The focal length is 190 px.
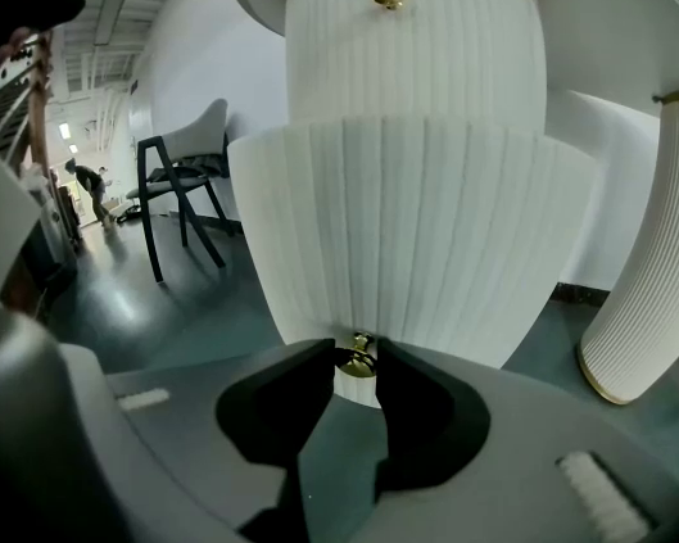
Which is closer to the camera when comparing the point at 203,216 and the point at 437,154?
the point at 437,154

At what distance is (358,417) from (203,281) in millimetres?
757

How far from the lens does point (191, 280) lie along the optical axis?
2.474 ft

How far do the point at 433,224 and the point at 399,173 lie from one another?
0.083 feet

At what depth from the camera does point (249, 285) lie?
0.727m

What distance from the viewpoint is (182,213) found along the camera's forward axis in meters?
0.954

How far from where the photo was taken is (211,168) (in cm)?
75.5

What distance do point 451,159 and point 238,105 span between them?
1136 millimetres

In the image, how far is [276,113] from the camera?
2.120 ft

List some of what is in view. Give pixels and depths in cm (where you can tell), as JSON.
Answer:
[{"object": "drawer", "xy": [419, 241]}, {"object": "small brass knob", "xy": [356, 354], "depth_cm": 11.1}]

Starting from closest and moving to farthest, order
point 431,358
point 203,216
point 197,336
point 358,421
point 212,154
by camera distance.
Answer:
1. point 431,358
2. point 358,421
3. point 197,336
4. point 212,154
5. point 203,216

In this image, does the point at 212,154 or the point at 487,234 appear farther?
the point at 212,154

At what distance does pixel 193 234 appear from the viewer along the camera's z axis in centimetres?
115.0

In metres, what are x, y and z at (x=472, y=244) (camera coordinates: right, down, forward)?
(0.059, -0.011, 0.073)

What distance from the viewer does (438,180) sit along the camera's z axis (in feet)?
0.208

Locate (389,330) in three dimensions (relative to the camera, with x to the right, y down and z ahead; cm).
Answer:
(2.8, 3.4, 10.7)

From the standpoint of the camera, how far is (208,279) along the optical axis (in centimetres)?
76.3

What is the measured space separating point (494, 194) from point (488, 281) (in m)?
0.045
